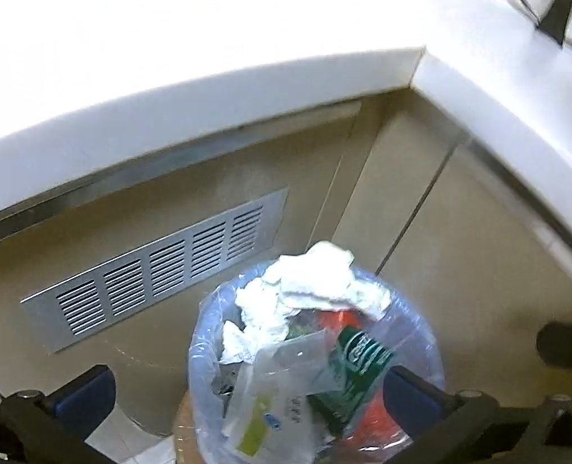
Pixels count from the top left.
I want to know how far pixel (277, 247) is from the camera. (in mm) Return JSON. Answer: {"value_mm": 413}
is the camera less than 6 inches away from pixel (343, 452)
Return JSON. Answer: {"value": false}
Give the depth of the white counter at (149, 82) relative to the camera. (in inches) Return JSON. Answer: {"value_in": 6.8}
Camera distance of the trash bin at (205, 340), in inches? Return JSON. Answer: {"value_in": 13.9}
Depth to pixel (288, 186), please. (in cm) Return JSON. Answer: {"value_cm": 34.5}
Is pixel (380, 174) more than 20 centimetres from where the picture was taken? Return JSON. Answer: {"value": true}
